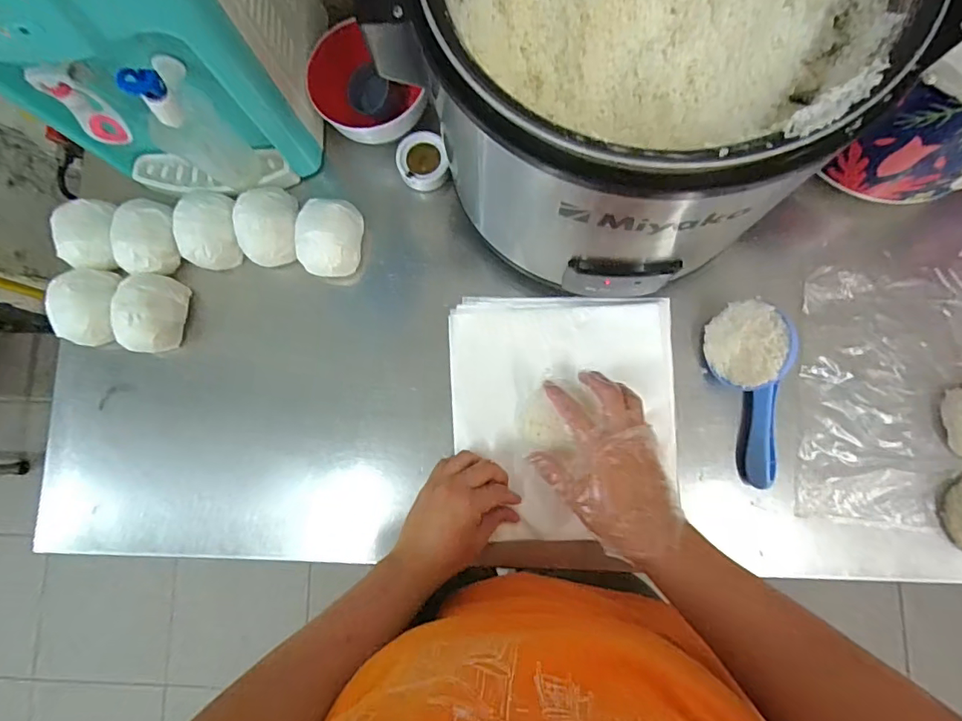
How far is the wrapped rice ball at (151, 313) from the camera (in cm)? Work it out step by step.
Edges: (110, 313), (189, 313)
Real size ≈ 10.1 cm
Apparent size = 189 - 110 = 79 px
Focal length ≈ 500 px
Depth = focal length * real size / apparent size = 500 * 10.1 / 79 = 63.9 cm
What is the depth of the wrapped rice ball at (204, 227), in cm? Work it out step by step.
Edges: (208, 191), (208, 269)
Real size ≈ 10.1 cm
Apparent size = 269 - 191 = 78 px
Depth = focal length * real size / apparent size = 500 * 10.1 / 78 = 64.7 cm
